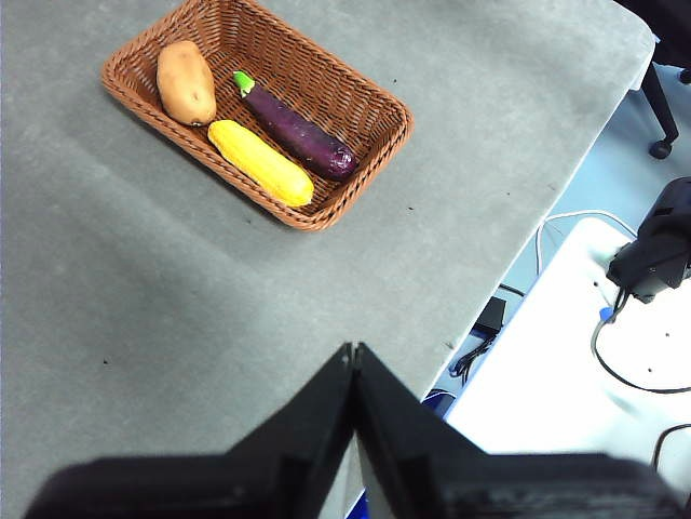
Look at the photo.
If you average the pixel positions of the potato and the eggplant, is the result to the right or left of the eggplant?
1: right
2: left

2

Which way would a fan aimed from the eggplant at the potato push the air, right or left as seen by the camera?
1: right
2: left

2

